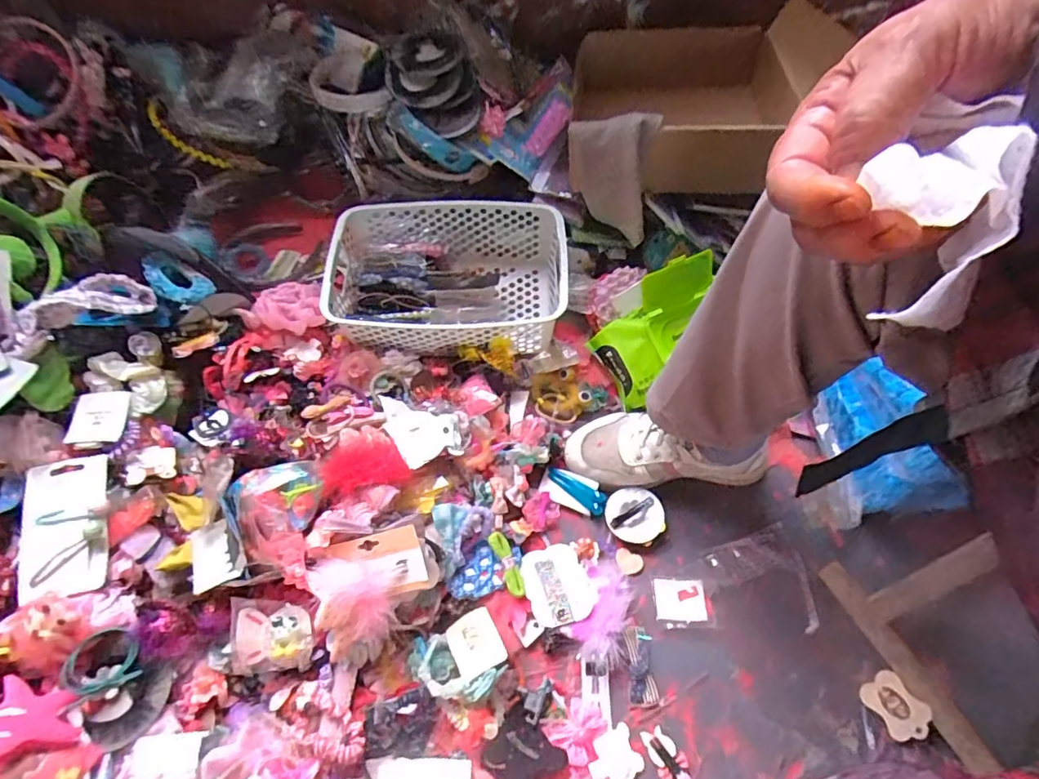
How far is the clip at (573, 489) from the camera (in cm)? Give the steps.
Edges: (542, 480), (605, 506)
True size ≈ 7.9 cm
Size in the image = √((605 − 542)² + (506 − 480)²) = 68 px
Focal length ≈ 540 px
Distance = focal length × true size / size in the image = 540 × 7.9 / 68 = 62.7 cm
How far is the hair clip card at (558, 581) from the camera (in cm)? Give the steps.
Edges: (547, 546), (577, 622)
True size ≈ 8.4 cm
Size in the image = √((577 − 547)² + (622 − 546)²) = 82 px
Distance = focal length × true size / size in the image = 540 × 8.4 / 82 = 55.3 cm
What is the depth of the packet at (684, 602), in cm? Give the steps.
Edges: (654, 602), (707, 602)
True size ≈ 5.5 cm
Size in the image = 707 − 654 = 53 px
Distance = focal length × true size / size in the image = 540 × 5.5 / 53 = 56.0 cm
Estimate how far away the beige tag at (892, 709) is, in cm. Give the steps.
Edges: (874, 676), (926, 738)
True size ≈ 7.8 cm
Size in the image = √((926 − 874)² + (738 − 676)²) = 81 px
Distance = focal length × true size / size in the image = 540 × 7.8 / 81 = 52.0 cm
